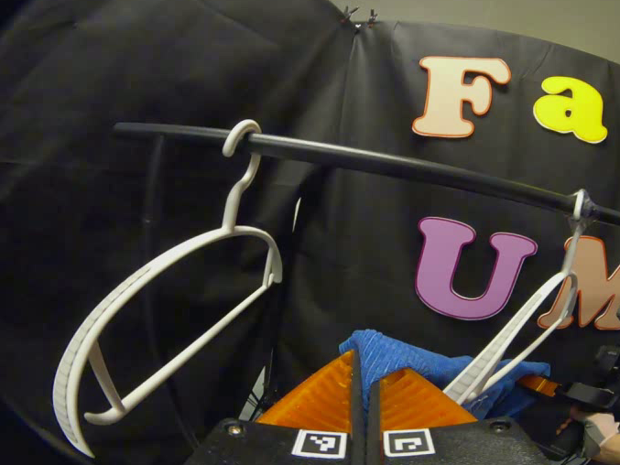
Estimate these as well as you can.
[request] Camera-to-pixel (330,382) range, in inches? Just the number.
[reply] 4.4
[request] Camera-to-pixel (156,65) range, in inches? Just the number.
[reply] 15.5
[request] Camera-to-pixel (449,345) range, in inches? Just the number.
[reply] 27.3
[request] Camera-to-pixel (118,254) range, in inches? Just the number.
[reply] 18.3
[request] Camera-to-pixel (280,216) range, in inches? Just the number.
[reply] 32.2
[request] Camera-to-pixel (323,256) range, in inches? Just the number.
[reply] 34.5
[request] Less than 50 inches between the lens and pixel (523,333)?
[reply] Yep
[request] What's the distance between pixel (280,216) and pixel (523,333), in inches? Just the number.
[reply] 29.9
